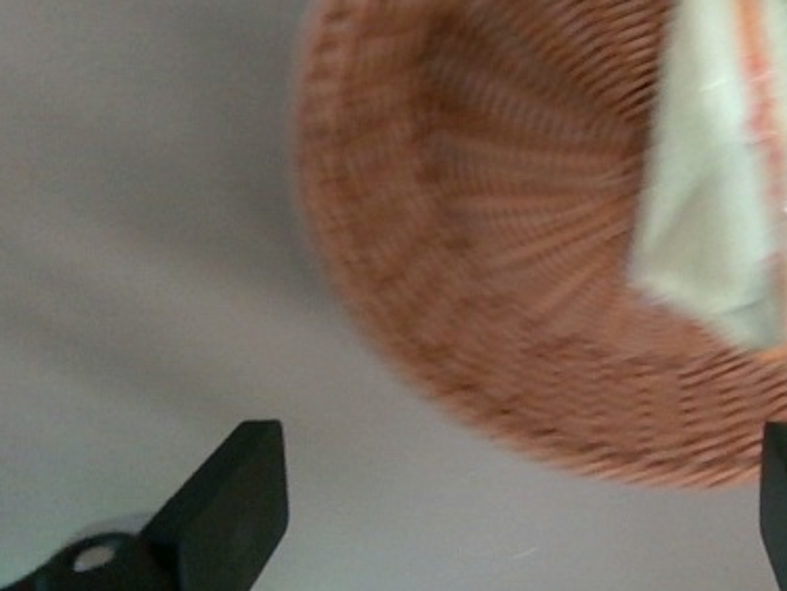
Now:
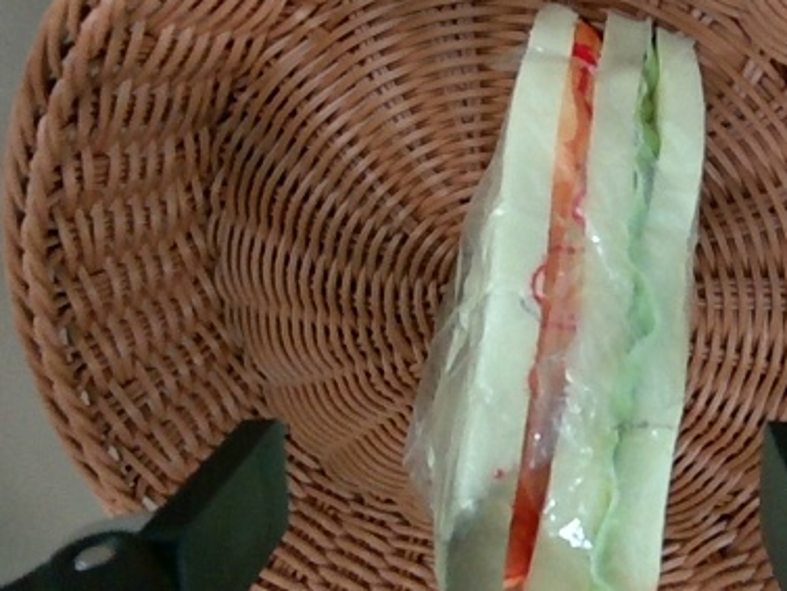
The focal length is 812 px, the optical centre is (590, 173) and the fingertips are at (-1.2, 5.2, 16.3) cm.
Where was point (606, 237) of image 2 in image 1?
out of view
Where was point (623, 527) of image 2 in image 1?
out of view
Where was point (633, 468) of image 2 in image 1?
out of view
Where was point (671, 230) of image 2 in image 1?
out of view
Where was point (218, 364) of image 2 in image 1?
[449, 253]
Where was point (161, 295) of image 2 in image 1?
[403, 205]
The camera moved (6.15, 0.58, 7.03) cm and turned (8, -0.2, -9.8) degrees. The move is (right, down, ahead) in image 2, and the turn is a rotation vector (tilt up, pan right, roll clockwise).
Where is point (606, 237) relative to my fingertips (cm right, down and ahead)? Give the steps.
Same point in image 1: out of view, so can't triangulate
Depth by eye ~ 19.1 cm
Right of the camera = (x - centre x) * depth / focal length = (606 - 590) * 19.1 / 812 = 0.4 cm
Down from the camera = (y - centre y) * depth / focal length = (237 - 173) * 19.1 / 812 = 1.5 cm
Offset = (right, down, depth) - fingertips = (0.4, 1.5, 19.1) - (-1.2, 5.2, 16.3) = (1.6, -3.7, 2.8) cm
Between the fingers? no
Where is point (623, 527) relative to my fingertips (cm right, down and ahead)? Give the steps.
Same point in image 1: out of view, so can't triangulate
Depth by eye ~ 16.1 cm
Right of the camera = (x - centre x) * depth / focal length = (623 - 590) * 16.1 / 812 = 0.7 cm
Down from the camera = (y - centre y) * depth / focal length = (527 - 173) * 16.1 / 812 = 7.0 cm
Offset = (right, down, depth) - fingertips = (0.7, 7.0, 16.1) - (-1.2, 5.2, 16.3) = (1.9, 1.8, -0.2) cm
Between the fingers? maybe
